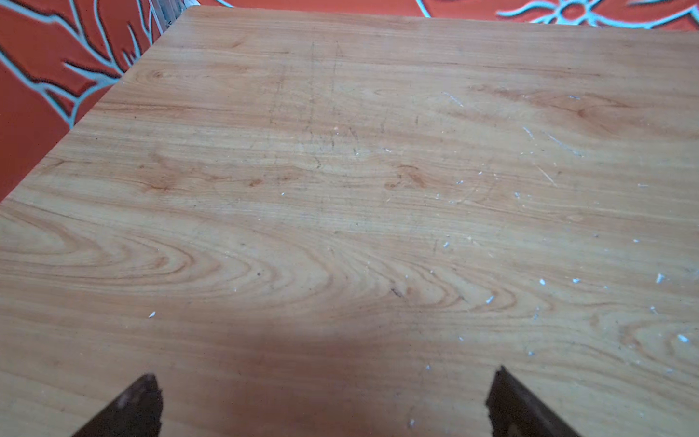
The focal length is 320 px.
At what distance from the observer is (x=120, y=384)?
0.147 metres

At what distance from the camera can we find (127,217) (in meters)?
0.203

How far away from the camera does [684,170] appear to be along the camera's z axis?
0.241 meters

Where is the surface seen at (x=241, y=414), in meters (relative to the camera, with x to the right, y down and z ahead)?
(-0.049, 0.082, 0.144)

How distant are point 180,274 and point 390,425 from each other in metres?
0.132

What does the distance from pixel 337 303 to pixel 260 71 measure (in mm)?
240

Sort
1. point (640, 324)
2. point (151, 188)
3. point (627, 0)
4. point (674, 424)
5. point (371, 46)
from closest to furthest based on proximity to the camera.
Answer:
point (674, 424)
point (640, 324)
point (151, 188)
point (371, 46)
point (627, 0)

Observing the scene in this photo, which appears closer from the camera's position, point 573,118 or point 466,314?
point 466,314

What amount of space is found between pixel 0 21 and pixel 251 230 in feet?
0.827

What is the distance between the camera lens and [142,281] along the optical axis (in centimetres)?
17.7

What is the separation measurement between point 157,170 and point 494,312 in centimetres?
23.8

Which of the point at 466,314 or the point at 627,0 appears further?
the point at 627,0

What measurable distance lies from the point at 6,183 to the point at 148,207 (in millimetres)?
142

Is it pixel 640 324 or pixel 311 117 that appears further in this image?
pixel 311 117

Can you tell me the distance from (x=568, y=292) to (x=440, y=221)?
7.3 cm

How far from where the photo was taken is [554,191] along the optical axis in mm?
227

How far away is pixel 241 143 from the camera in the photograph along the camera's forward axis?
0.249 meters

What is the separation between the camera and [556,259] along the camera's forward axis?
19.7cm

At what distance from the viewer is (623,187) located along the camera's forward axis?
0.757 ft

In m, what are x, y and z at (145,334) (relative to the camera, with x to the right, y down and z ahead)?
(-0.107, 0.057, 0.161)

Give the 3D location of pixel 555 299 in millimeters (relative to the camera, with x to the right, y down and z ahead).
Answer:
(106, 39, 183)

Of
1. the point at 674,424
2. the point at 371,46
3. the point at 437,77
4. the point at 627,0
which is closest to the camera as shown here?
the point at 674,424

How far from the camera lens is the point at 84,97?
0.953 ft
